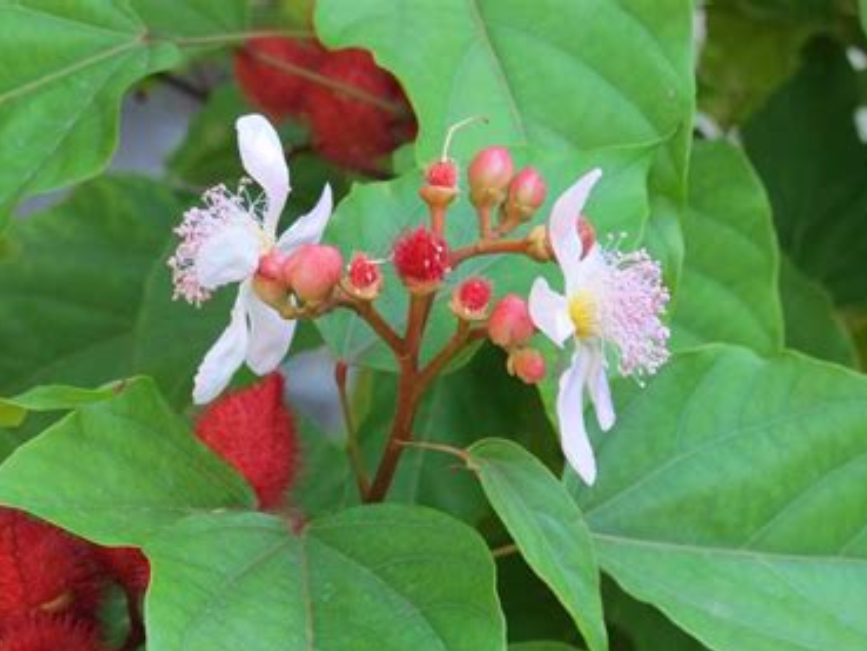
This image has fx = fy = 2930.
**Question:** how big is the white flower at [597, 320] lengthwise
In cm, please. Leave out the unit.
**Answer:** 5.5

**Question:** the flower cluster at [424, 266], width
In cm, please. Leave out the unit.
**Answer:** 8.8

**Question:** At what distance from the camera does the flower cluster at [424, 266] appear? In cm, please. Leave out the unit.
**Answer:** 50.4

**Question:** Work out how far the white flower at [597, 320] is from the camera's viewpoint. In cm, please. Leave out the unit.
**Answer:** 51.9

